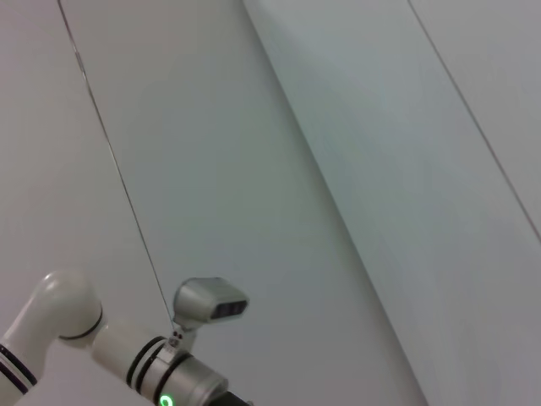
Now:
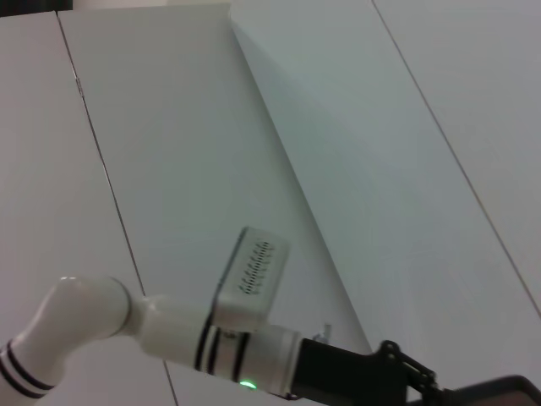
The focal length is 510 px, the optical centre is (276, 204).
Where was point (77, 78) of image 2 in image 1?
[77, 52]
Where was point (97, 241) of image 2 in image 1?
[106, 220]
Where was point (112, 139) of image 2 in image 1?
[116, 114]
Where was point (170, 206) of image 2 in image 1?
[179, 182]
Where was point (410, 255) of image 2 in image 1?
[429, 228]
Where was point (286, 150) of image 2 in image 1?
[298, 118]
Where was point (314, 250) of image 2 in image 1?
[331, 223]
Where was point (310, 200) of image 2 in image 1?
[325, 170]
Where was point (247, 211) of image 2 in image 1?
[259, 185]
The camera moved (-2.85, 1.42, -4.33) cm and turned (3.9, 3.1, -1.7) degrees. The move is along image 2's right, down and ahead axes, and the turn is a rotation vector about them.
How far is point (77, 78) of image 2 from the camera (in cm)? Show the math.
Same point in image 1: (77, 52)
Lens distortion: small
Corrected for the turn = (77, 52) rotated by (-3.9, -3.1, 1.7) degrees = (53, 80)
Shift in x = 53 − 77 = -24 px
Pixels from centre = 53 − 276 = -223 px
Depth = (focal length × move right − pixels from centre × move ahead) / shift = (510 × (-2.85) − (-223) × (-4.33)) / (-24) = (-1453.5 − 965.59) / (-24) = -2419.09 / (-24) = 100.8 cm
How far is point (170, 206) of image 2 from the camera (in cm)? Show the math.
Same point in image 1: (179, 182)
Lens distortion: small
Corrected for the turn = (179, 182) rotated by (-3.9, -3.1, 1.7) degrees = (150, 213)
Shift in x = 150 − 170 = -20 px
Pixels from centre = 150 − 276 = -126 px
Depth = (focal length × move right − pixels from centre × move ahead) / shift = (510 × (-2.85) − (-126) × (-4.33)) / (-20) = (-1453.5 − 545.58) / (-20) = -1999.08 / (-20) = 100.0 cm
